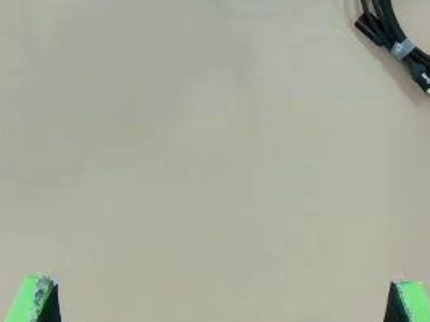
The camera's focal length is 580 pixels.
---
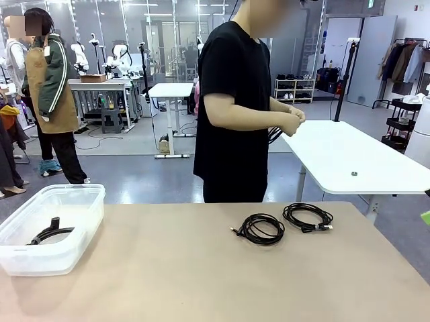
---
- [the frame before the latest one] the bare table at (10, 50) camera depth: 44.9 cm
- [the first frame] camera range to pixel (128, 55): 46.1 cm
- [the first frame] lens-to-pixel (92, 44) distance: 46.0 cm
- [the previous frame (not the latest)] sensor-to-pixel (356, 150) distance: 46.4 cm
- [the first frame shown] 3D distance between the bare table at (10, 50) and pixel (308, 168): 26.0 cm
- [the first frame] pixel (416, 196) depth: 45.9 cm
